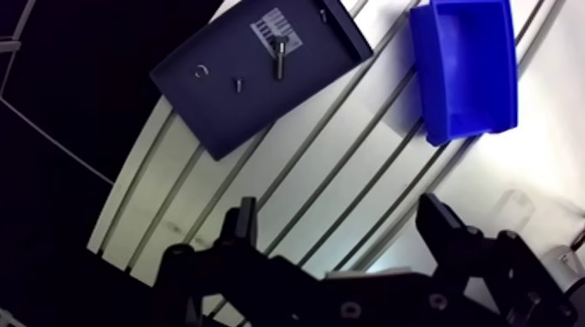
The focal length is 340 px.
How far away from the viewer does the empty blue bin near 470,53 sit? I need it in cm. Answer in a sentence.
The camera is 35.5 cm from the empty blue bin near 470,53.
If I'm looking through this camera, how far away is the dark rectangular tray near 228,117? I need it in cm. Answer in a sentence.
It's 37.4 cm away.
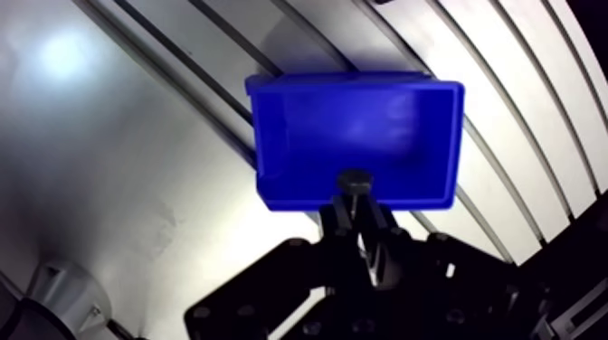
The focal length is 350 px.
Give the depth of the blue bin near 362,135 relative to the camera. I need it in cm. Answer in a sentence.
The depth is 32.1 cm.
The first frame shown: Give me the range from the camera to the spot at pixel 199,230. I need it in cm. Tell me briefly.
About 43.1 cm.
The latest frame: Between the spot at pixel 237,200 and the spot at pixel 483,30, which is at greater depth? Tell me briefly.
The spot at pixel 237,200.
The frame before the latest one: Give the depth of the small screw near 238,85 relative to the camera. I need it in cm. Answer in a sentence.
That's 35.6 cm.
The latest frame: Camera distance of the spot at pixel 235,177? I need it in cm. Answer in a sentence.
That's 34.7 cm.
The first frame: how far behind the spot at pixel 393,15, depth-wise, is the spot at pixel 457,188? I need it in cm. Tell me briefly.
7.0 cm farther.
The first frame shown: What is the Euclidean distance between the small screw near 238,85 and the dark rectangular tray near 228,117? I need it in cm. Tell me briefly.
4.0 cm
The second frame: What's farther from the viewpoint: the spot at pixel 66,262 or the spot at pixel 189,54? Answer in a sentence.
I think the spot at pixel 66,262.
